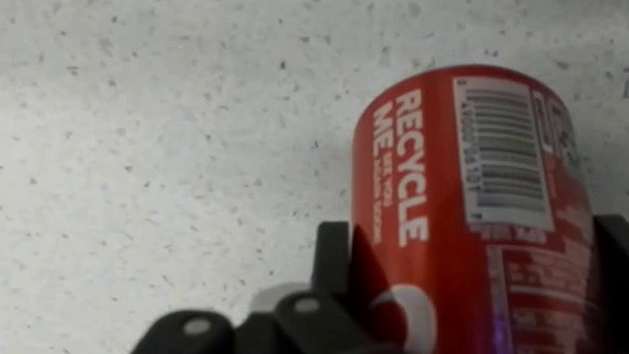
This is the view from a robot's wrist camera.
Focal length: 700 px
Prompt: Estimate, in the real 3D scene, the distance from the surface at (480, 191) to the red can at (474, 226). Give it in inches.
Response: Approx. 0.3 inches.

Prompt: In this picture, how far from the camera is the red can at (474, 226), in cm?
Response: Approx. 13.8 centimeters.

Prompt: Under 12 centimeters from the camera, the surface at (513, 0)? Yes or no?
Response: No.

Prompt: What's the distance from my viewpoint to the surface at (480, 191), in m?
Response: Approx. 0.142 meters.

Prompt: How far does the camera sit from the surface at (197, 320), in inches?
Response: Approx. 4.7 inches.

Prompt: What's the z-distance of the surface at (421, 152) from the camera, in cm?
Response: Approx. 15.2 centimeters.

